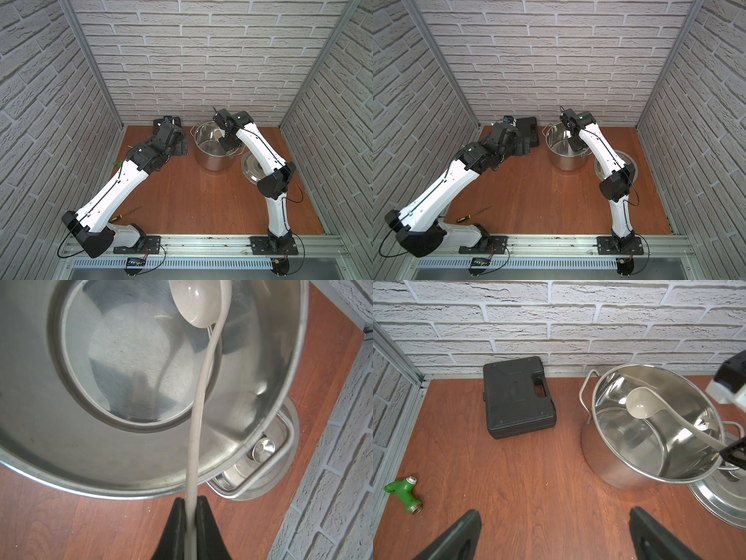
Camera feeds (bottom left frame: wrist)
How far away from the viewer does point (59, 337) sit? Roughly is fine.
0.22 m
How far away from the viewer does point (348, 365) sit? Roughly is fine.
0.39 m
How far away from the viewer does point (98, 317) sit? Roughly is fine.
0.23 m
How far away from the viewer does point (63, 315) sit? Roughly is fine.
0.22 m
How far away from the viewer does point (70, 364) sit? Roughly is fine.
0.23 m
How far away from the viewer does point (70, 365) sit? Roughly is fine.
0.23 m
